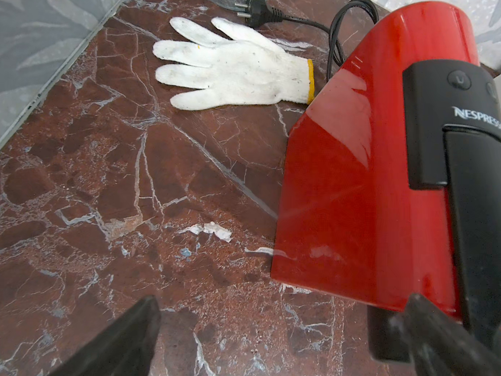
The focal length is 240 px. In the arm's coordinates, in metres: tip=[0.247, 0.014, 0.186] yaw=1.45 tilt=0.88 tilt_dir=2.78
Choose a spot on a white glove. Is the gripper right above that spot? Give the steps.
White glove: at (232, 69)
Where the gripper would land: (234, 285)
Offset right in the image ~ -0.020 m
Offset up in the image ~ 0.247 m
Image right, in the arm's axes = (cos(yaw), sin(yaw)) = (cos(1.45), sin(1.45)) = (0.121, 0.993)
Image up, in the arm's axes = (-sin(yaw), cos(yaw)) = (-0.993, 0.121)
Move = offset right * image right + offset up * image up = -0.020 * (0.121, 0.993) + 0.247 * (-0.993, 0.121) = (-0.248, 0.010) m
Target = tip + move = (0.247, 0.014) + (-0.248, 0.010) = (-0.001, 0.024) m
Length of the move = sqrt((-0.248)**2 + 0.010**2) = 0.248 m
Lined up (within 0.02 m)? 0.248 >= 0.02, so no
